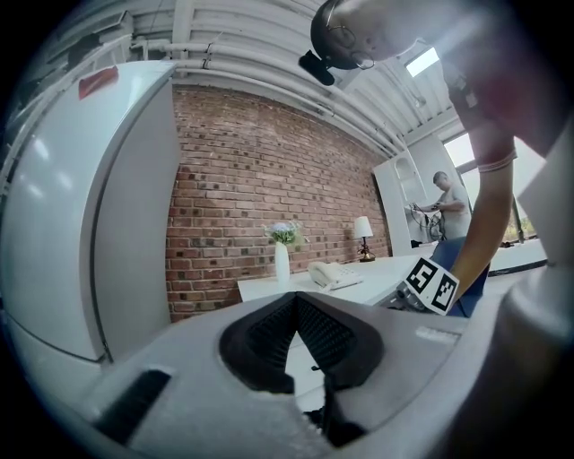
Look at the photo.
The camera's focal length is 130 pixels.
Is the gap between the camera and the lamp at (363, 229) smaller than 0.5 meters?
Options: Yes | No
No
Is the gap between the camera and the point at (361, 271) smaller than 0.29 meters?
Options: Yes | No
No
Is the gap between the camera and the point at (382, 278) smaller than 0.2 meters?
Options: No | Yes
No
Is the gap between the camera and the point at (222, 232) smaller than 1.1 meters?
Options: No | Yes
Yes
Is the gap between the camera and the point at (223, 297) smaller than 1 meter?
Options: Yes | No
Yes
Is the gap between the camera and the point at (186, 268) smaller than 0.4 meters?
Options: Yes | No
No
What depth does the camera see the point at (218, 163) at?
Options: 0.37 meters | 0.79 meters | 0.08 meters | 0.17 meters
0.79 meters
